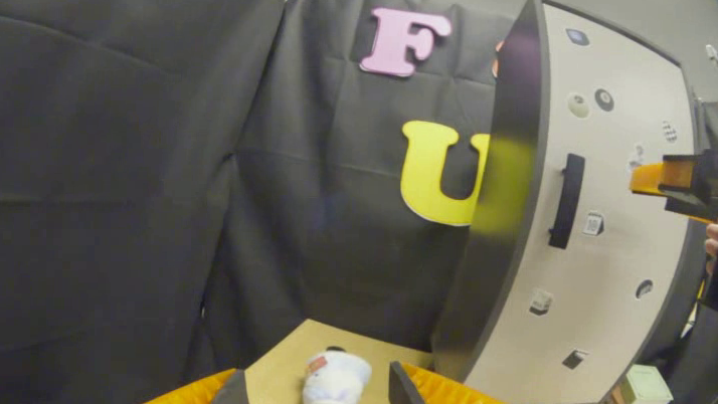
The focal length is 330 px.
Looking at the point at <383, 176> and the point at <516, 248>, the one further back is the point at <383, 176>.
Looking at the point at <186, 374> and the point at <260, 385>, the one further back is the point at <186, 374>.
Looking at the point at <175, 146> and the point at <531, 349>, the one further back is the point at <175, 146>.
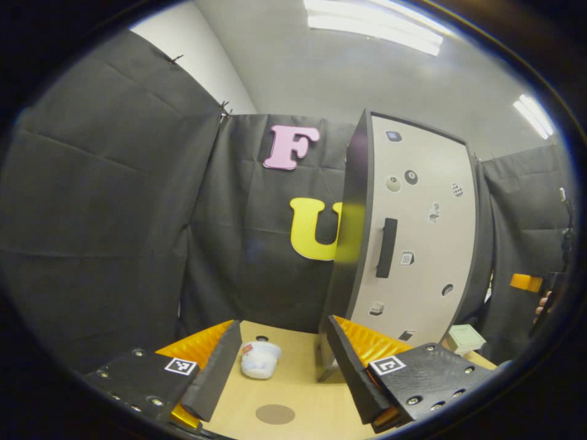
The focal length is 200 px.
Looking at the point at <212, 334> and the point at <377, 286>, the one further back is the point at <377, 286>.
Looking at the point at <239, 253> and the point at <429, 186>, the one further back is the point at <239, 253>.
